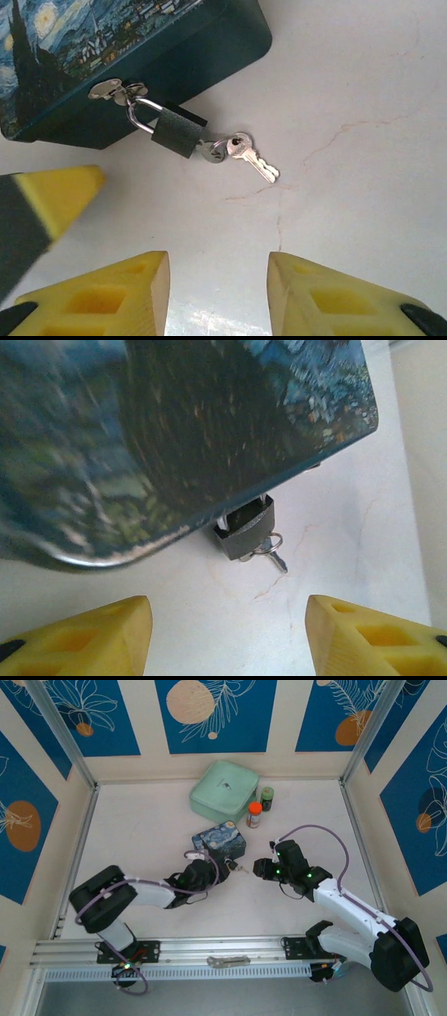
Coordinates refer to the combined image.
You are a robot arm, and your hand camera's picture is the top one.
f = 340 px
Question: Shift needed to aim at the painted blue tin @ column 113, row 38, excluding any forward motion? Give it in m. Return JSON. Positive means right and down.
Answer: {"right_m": -0.054, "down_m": -0.046}

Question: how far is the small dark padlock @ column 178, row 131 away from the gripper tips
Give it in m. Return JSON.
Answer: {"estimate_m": 0.121}

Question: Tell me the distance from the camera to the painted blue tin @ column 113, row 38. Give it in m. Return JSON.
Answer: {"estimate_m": 0.172}

